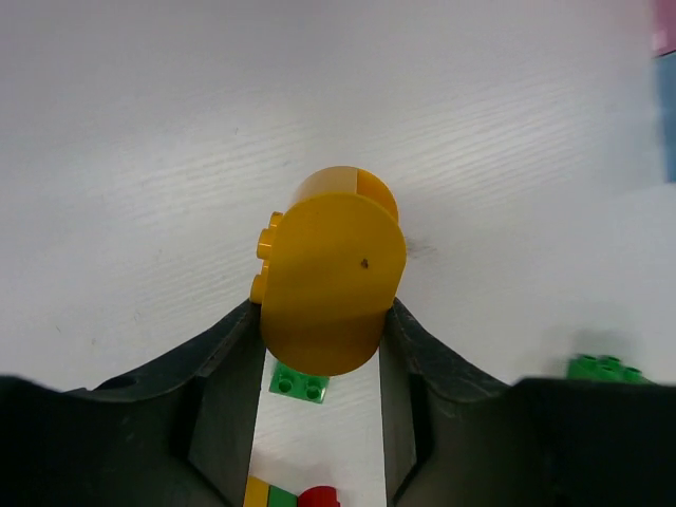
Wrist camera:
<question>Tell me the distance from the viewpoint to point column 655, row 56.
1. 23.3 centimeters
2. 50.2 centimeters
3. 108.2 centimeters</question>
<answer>1</answer>
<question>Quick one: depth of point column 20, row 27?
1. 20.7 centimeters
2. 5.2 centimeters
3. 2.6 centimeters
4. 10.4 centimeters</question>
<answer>1</answer>
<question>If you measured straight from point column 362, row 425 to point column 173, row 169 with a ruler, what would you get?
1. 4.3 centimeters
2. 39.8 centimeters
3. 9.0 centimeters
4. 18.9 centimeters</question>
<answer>4</answer>
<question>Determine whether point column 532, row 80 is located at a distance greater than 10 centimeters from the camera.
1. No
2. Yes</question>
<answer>2</answer>
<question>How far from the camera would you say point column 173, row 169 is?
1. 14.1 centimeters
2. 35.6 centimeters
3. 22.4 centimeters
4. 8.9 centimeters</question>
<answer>3</answer>
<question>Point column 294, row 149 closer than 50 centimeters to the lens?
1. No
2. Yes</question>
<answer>2</answer>
